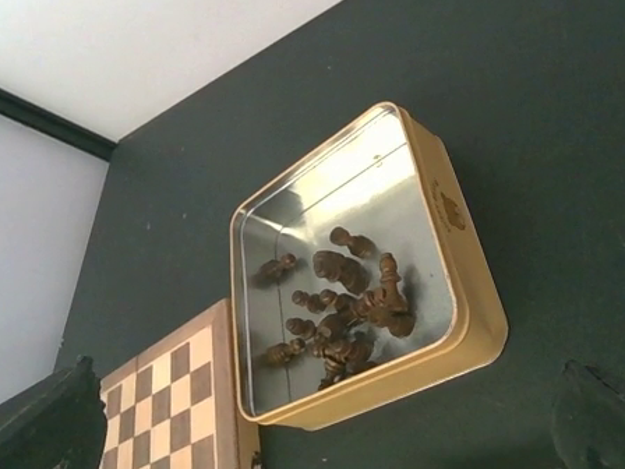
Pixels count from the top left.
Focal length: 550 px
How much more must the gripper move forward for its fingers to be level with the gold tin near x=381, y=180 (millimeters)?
around 328 mm
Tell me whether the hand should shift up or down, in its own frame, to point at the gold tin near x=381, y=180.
down
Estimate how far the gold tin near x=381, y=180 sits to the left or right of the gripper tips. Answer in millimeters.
right 46 mm
